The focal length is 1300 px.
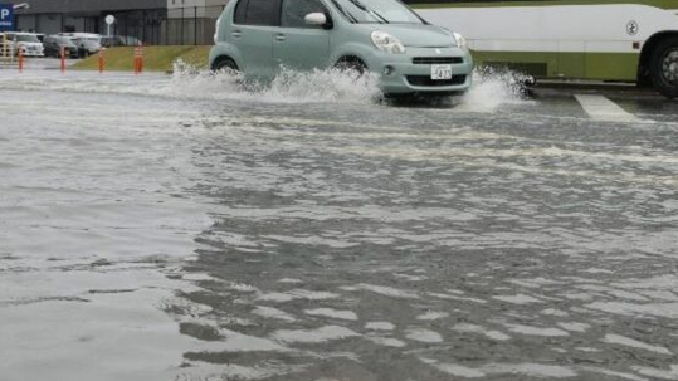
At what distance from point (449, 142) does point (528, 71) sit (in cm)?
1132

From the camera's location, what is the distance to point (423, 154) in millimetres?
10465

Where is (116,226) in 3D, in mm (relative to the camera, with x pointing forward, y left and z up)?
(6334, 1071, -176)

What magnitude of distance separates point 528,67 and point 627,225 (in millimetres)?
16072

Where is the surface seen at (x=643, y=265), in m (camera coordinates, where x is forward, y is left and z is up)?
(5.49, -1.30, -0.32)

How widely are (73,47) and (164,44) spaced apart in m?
23.3

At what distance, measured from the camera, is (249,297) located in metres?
4.72

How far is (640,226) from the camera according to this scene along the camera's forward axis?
665 centimetres

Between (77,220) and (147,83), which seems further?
(147,83)

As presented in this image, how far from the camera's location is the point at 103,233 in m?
6.14

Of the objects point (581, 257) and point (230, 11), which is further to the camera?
point (230, 11)

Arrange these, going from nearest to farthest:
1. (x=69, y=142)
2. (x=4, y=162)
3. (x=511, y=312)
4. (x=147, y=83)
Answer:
(x=511, y=312) → (x=4, y=162) → (x=69, y=142) → (x=147, y=83)

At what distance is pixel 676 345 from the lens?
4055 millimetres

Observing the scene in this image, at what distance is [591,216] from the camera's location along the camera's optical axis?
6.99 metres

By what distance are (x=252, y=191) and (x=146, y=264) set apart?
258 centimetres

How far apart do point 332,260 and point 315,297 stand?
776 millimetres

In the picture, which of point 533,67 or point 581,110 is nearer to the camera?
point 581,110

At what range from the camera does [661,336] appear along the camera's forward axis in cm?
417

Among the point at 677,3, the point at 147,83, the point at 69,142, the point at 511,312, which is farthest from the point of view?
the point at 147,83

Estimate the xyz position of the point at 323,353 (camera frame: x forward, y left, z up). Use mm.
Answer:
(3876, 45, -486)

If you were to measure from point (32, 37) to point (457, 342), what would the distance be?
7308 cm

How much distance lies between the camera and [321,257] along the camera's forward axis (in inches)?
221

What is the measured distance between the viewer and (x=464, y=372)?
12.0ft
